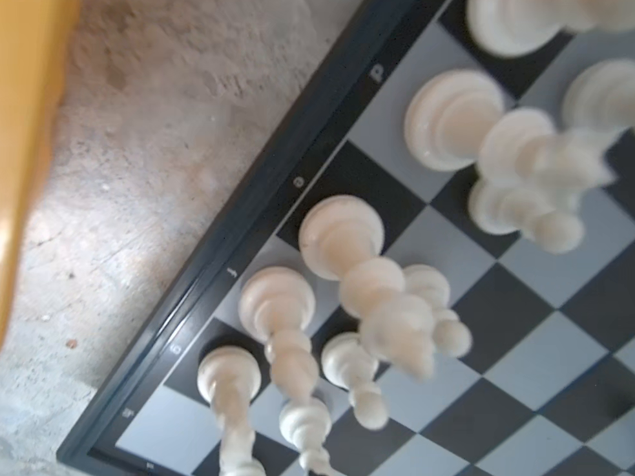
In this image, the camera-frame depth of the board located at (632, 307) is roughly 14.9 centimeters.
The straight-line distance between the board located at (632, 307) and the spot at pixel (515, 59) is 8.4 centimeters.
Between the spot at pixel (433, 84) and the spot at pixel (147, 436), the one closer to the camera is the spot at pixel (433, 84).
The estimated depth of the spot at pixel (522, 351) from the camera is 14.8 centimeters.
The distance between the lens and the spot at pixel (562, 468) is 17.9 centimeters.
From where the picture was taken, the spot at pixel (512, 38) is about 9.9 centimeters away.
